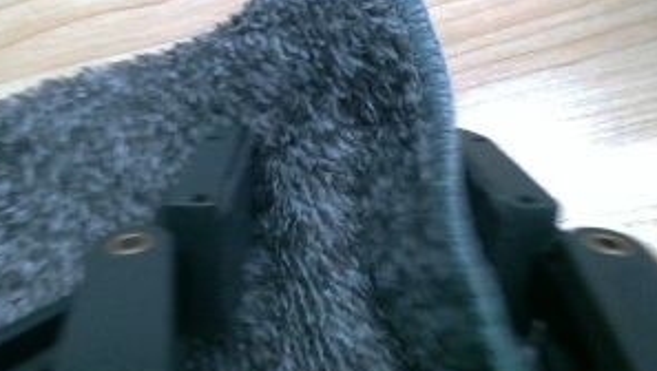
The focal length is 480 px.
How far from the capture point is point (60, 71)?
129 mm

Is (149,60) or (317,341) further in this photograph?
(149,60)

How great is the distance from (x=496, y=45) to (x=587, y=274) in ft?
0.280

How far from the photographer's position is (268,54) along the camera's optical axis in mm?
110

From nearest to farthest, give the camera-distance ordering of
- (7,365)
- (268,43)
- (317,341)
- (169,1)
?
(7,365), (317,341), (268,43), (169,1)

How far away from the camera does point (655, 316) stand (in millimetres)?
60

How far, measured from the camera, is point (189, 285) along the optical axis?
7.9 centimetres

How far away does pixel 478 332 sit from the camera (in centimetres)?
7.7

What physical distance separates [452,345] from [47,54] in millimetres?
129

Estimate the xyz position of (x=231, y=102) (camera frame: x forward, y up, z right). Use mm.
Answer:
(110, 19, -23)

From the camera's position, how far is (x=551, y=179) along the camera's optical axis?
0.118 m

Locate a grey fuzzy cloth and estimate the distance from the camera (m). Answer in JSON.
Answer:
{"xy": [308, 184], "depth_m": 0.099}

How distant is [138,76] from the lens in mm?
113

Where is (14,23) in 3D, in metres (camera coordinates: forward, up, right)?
(0.136, 0.048, -0.092)

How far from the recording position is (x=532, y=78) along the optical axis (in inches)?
5.11

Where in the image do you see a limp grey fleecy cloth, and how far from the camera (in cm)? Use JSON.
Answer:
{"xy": [319, 131], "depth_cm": 10.3}

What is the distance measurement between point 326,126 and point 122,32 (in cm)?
7.4

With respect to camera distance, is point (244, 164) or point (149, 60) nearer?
point (244, 164)

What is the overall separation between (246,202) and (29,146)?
0.051 metres
